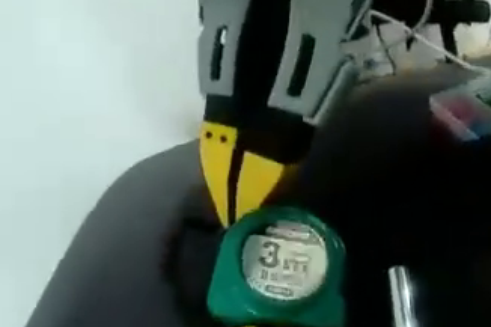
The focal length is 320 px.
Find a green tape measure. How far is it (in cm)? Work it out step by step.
Pixel: (277, 273)
Edge pixels: (215, 262), (343, 273)
Span in pixels = sqrt((343 - 215)^2 + (273 - 262)^2) = 128 px
Real span ≈ 5.3 cm
Depth = focal length * real span / span in pixels = 320 * 5.3 / 128 = 13.2 cm
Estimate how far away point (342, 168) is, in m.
0.199
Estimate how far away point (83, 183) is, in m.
0.371
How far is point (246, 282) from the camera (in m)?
0.124
